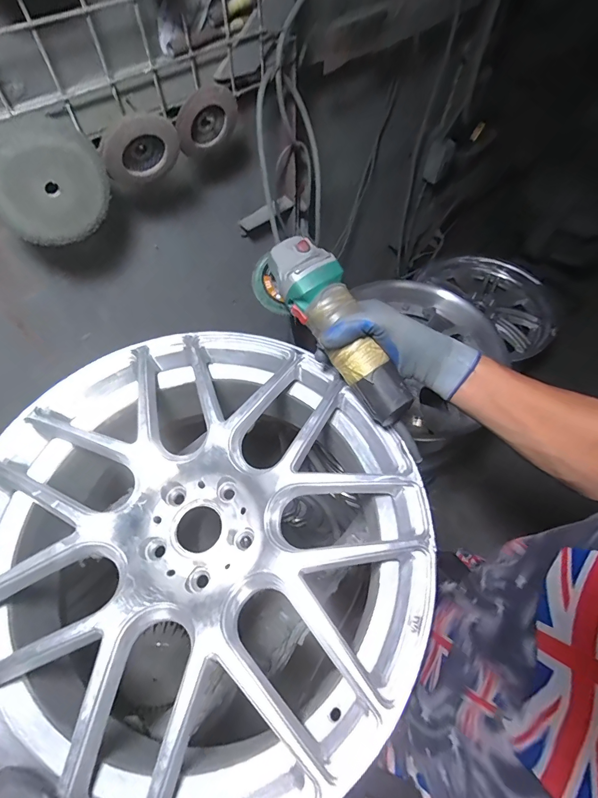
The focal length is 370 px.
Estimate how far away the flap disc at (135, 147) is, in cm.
45.7
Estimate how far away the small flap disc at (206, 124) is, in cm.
50.3
